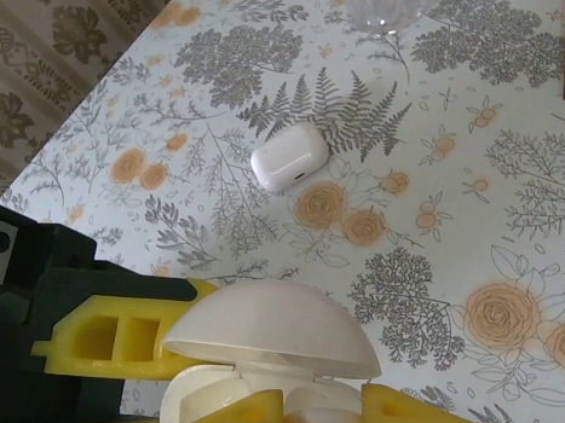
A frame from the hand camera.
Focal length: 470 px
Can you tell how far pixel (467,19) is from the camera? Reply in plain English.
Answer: Roughly 14.9 inches.
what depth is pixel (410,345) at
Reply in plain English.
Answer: Roughly 10.7 inches.
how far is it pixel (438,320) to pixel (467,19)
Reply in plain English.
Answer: Around 9.9 inches.
